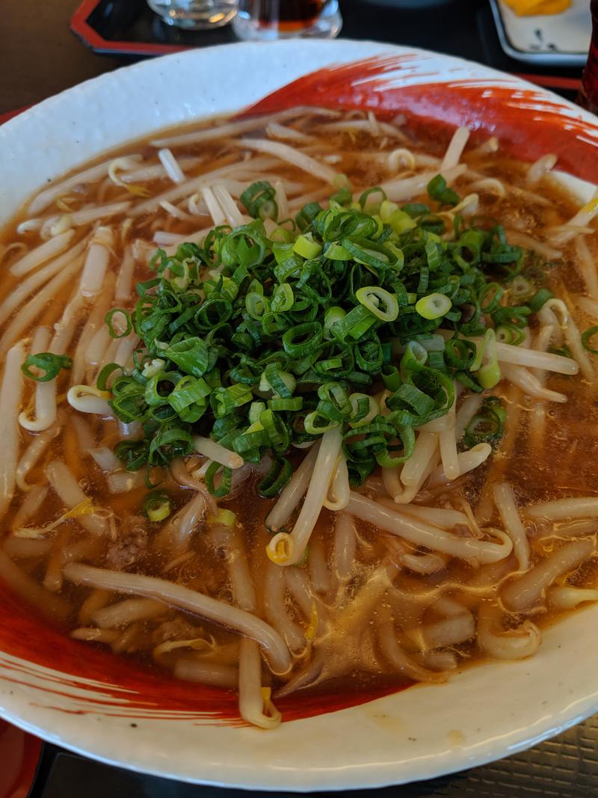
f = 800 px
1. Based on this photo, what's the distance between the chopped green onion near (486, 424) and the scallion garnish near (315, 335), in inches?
Close to 1.9 inches.
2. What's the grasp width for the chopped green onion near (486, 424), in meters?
Best guess: 0.008 meters.
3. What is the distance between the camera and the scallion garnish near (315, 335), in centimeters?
Estimated at 17.6 centimeters.
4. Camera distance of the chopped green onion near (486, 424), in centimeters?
The camera is 19.0 centimeters from the chopped green onion near (486, 424).
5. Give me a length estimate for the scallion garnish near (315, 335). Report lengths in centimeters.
Maybe 11.6 centimeters.
